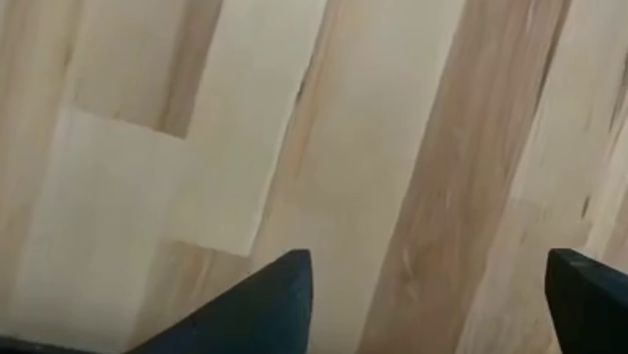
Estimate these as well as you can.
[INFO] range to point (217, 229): 20.7 centimeters
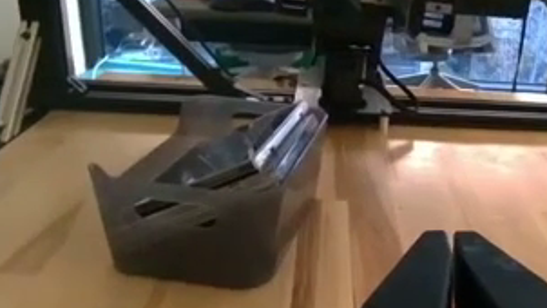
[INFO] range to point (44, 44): 76.3 centimeters
